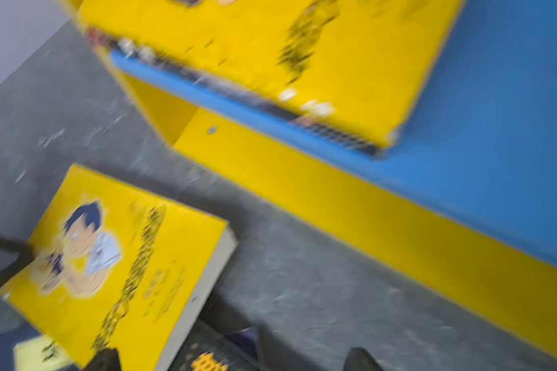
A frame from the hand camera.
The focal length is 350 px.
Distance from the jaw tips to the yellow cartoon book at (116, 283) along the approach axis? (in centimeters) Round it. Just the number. 17
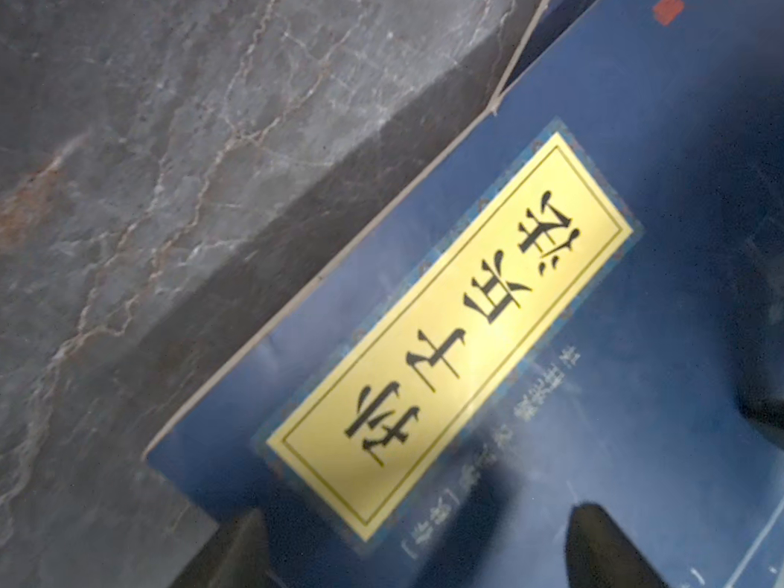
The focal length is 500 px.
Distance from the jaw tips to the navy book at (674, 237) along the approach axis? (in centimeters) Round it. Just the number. 5
